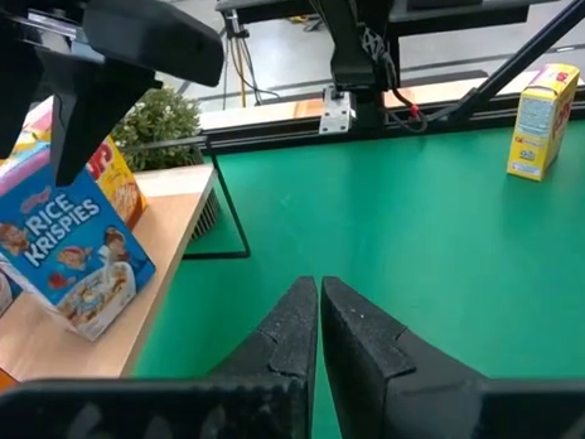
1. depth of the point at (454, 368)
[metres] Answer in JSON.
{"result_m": 0.06}
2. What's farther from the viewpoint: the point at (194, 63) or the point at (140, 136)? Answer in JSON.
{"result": "point at (140, 136)"}
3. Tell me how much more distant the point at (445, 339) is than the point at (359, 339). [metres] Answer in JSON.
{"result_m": 0.33}
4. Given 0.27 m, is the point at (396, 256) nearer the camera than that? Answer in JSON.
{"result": false}
